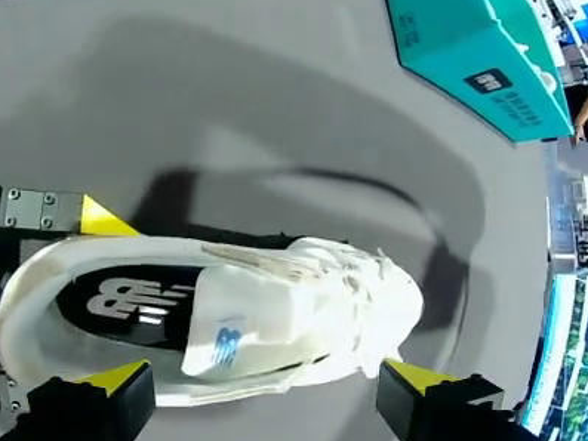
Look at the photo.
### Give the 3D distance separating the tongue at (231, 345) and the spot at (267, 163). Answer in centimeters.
Close to 15 centimeters.

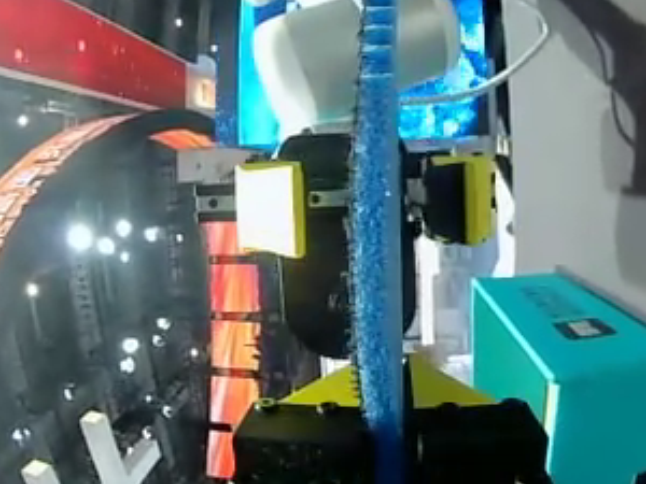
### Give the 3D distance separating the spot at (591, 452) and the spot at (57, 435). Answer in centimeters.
Close to 487 centimeters.

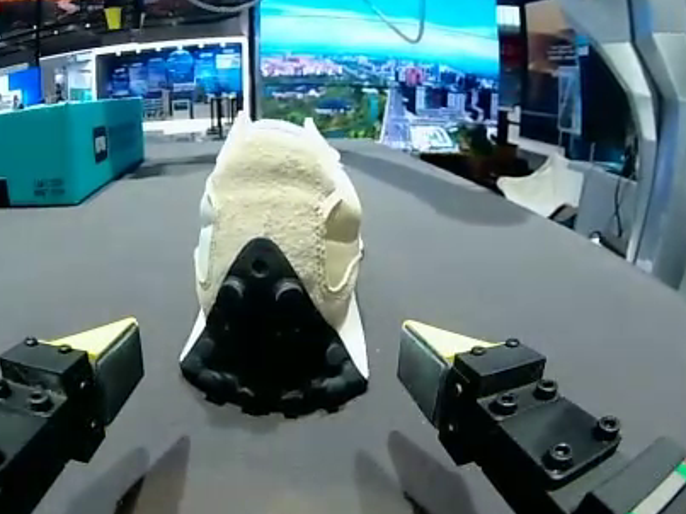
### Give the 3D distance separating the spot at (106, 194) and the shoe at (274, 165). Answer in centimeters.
Close to 44 centimeters.

